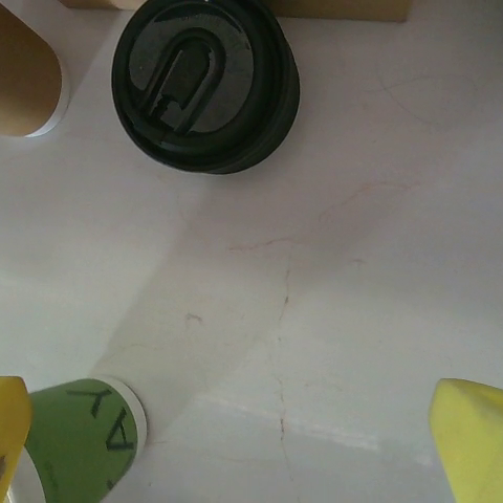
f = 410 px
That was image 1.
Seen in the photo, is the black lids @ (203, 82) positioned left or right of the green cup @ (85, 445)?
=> right
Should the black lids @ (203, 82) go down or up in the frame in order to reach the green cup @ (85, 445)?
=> down
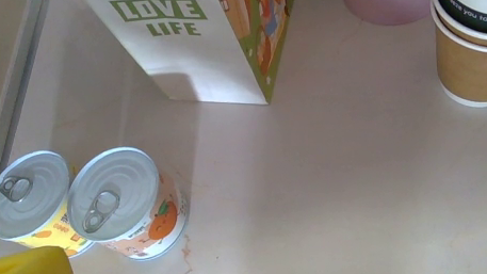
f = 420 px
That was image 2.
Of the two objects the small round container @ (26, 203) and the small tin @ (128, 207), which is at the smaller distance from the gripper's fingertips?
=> the small tin
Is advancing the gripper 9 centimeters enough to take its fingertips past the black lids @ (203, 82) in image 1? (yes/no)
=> no
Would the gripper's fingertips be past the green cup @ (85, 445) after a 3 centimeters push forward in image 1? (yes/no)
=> no
